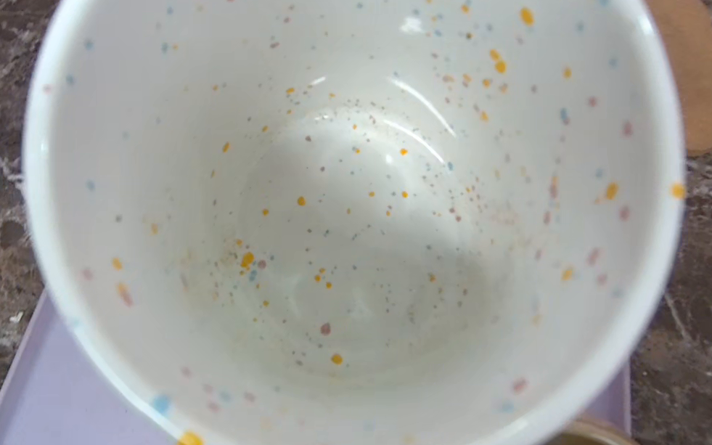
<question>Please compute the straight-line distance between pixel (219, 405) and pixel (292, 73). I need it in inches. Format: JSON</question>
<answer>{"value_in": 2.9}</answer>
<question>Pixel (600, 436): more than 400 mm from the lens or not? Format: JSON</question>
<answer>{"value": false}</answer>
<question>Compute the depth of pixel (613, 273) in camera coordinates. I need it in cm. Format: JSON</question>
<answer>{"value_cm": 6.9}</answer>
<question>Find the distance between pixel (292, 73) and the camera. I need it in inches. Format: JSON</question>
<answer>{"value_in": 4.5}</answer>
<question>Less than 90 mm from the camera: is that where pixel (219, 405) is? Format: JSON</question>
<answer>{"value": true}</answer>
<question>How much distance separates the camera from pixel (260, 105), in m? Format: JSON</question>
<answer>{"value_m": 0.118}</answer>
